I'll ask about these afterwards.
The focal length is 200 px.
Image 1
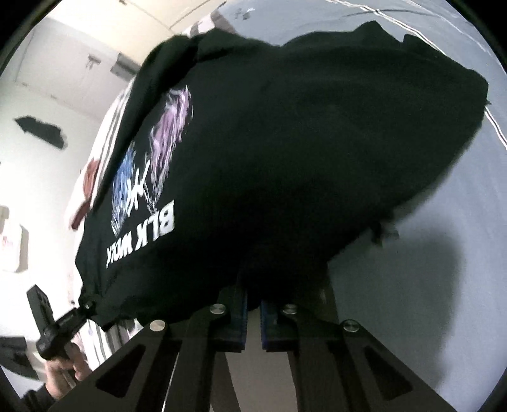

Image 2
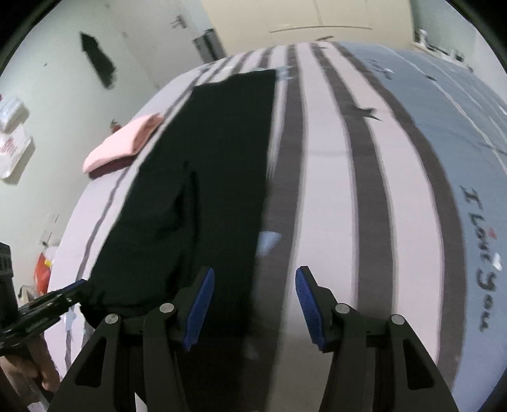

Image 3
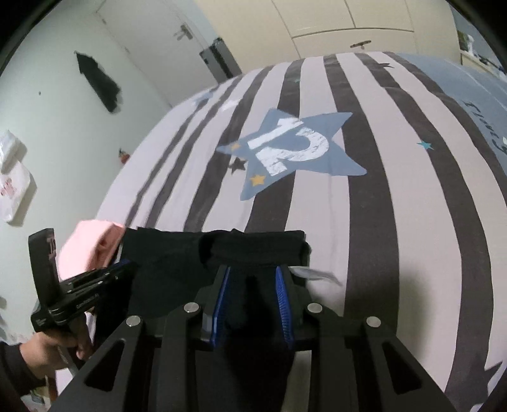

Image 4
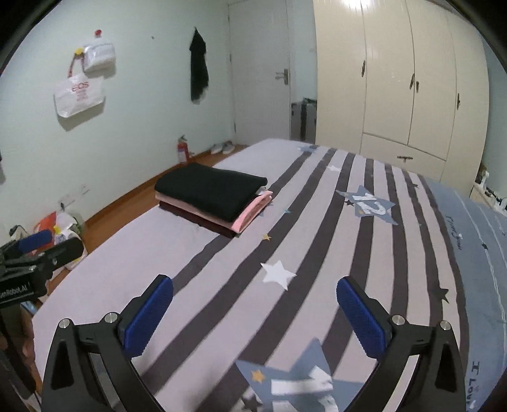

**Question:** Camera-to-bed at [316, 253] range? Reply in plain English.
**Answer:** That's 387 mm.

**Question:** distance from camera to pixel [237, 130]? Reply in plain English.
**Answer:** The depth is 2455 mm.

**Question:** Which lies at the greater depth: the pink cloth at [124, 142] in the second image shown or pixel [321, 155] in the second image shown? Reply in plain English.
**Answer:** The pink cloth at [124, 142] in the second image shown is deeper.

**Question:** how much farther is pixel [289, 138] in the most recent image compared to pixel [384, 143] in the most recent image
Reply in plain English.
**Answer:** 941 mm more distance.

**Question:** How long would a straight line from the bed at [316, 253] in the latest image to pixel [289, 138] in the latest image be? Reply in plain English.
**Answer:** It comes to 2027 mm.

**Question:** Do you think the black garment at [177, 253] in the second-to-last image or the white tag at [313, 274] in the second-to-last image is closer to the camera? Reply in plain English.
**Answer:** The white tag, by the look of it.

